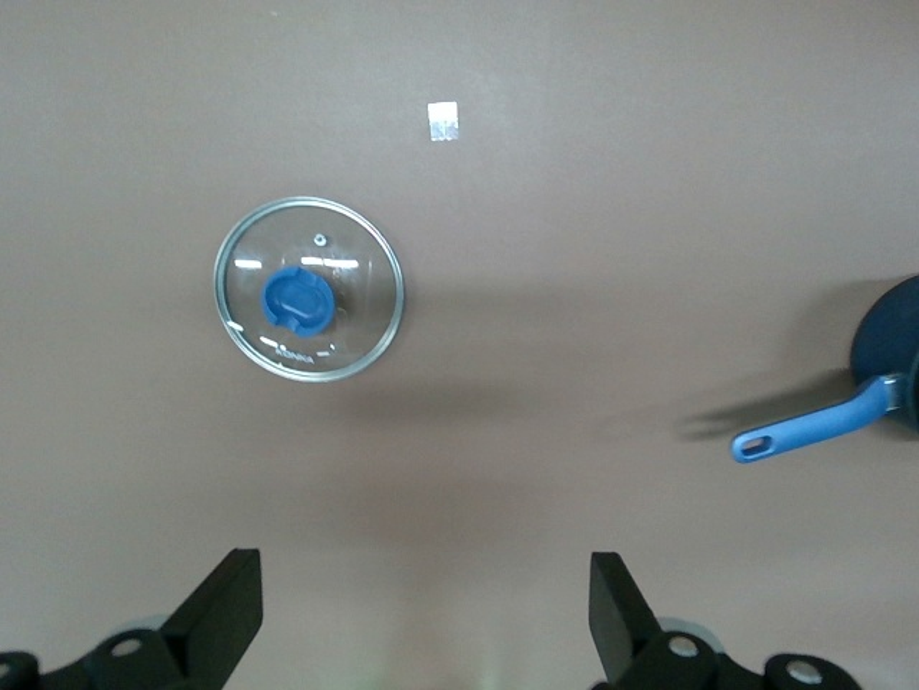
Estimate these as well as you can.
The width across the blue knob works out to 0.061 m.
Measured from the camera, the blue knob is 0.465 m away.
